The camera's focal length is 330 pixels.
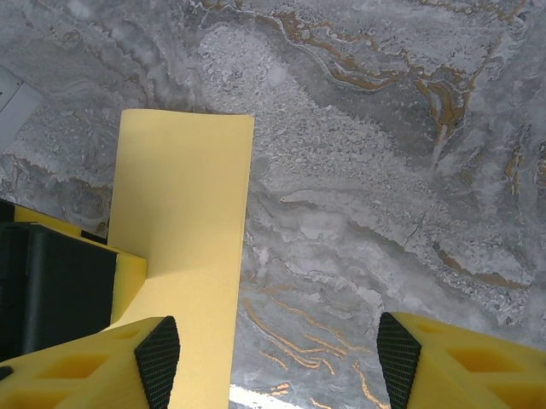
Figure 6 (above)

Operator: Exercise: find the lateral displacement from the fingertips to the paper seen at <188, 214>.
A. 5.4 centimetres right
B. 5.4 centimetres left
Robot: B
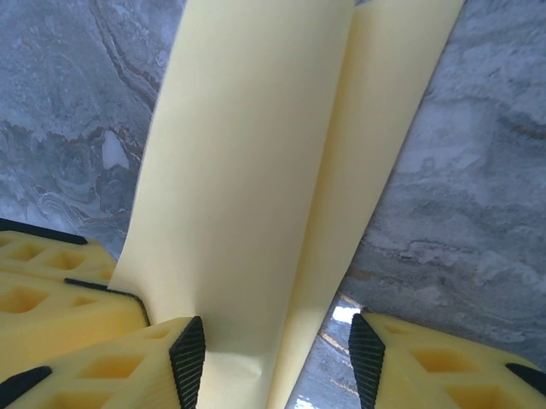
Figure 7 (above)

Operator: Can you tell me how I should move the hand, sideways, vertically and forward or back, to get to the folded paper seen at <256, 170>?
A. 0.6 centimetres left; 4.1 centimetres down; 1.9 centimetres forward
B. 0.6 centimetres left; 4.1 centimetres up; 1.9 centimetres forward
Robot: B
